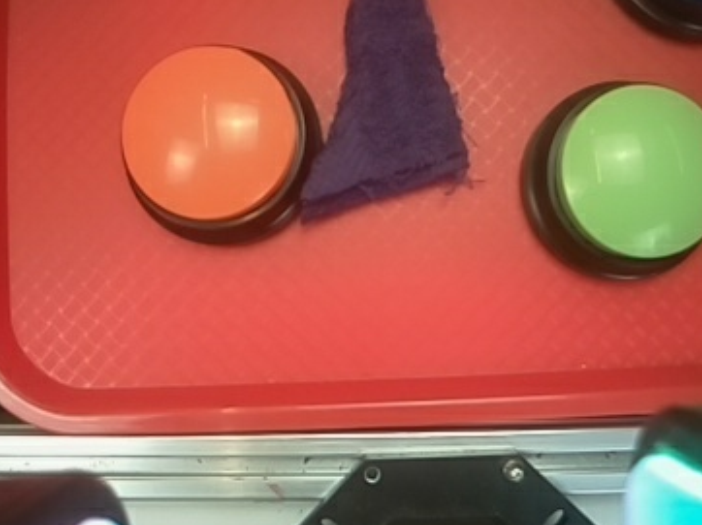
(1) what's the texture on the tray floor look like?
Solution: fine diamond crosshatch
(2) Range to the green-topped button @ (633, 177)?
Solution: 261 mm, roughly.
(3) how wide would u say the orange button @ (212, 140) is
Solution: Around 78 mm, I'd say.
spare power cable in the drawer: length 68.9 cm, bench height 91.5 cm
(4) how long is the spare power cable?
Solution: The spare power cable is 68.9 cm long.
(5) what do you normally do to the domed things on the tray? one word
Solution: press
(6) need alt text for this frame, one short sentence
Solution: An orange button, a green button and a strip of dark purple cloth sit on a red tray.
